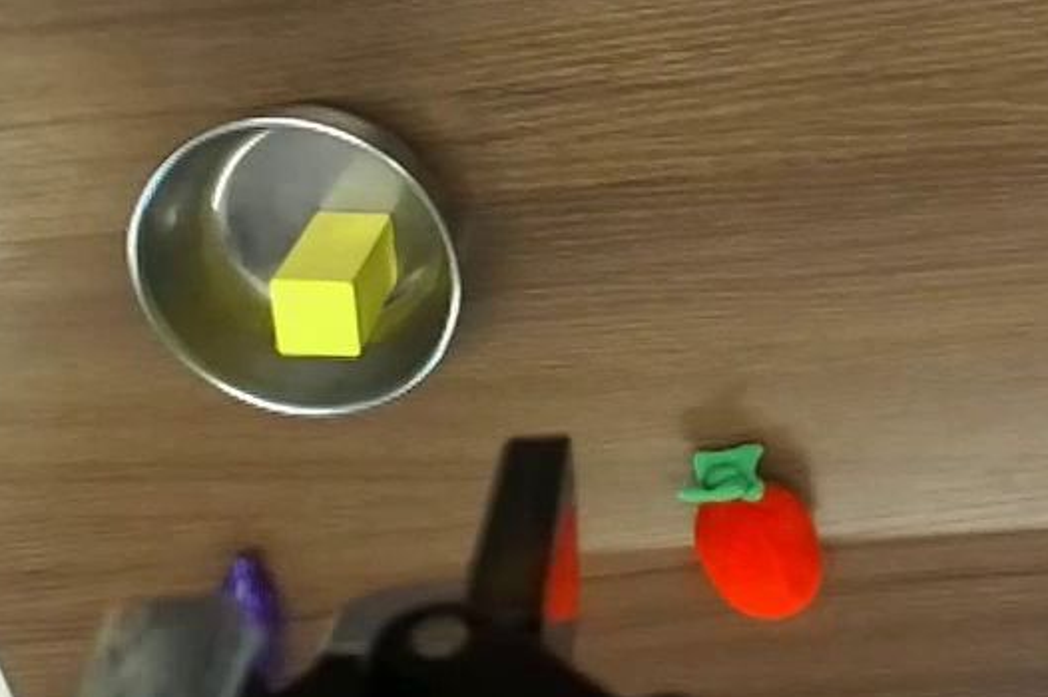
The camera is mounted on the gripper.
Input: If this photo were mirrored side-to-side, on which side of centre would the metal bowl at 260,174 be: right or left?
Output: right
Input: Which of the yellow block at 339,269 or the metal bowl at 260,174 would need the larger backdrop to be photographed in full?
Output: the metal bowl
